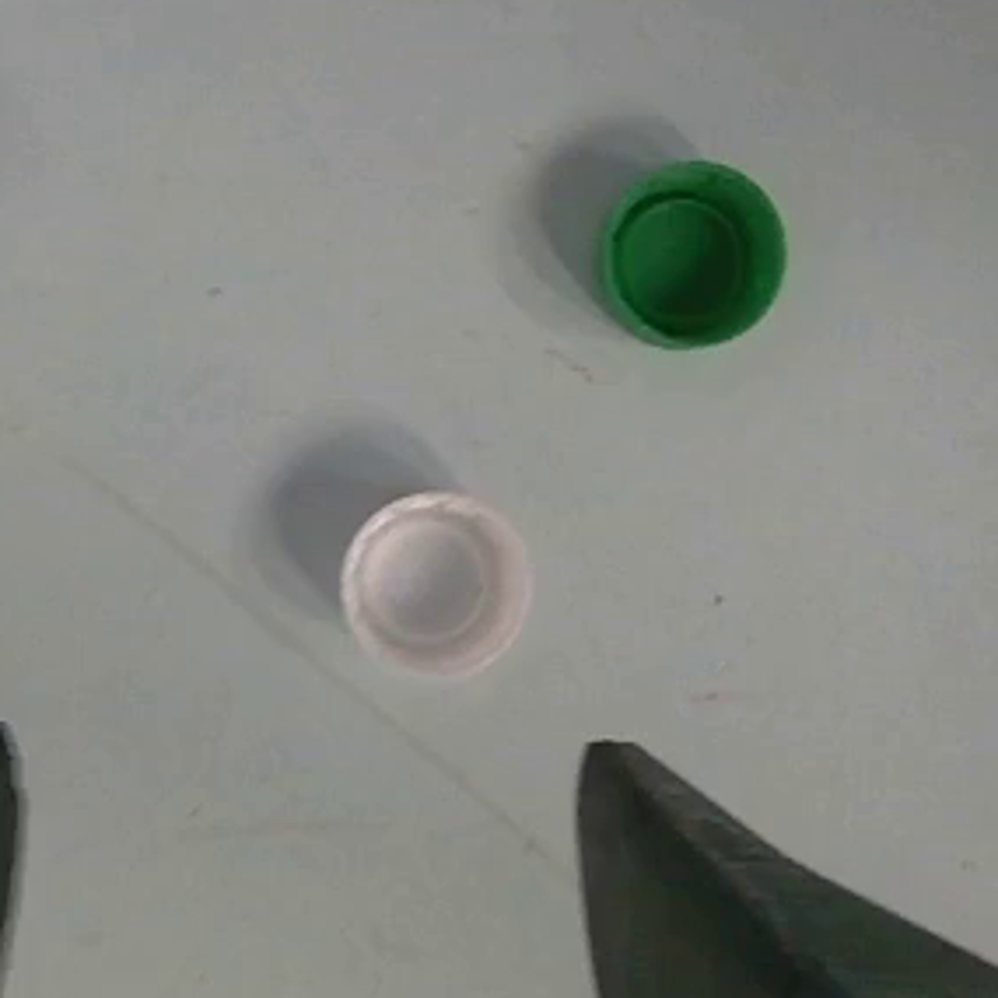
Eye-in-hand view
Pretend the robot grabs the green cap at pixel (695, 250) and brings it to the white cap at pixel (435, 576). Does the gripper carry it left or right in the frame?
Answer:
left
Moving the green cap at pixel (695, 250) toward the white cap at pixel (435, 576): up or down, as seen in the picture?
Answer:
down
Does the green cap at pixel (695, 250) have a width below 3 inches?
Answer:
yes
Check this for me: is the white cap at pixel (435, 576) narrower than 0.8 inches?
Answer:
no
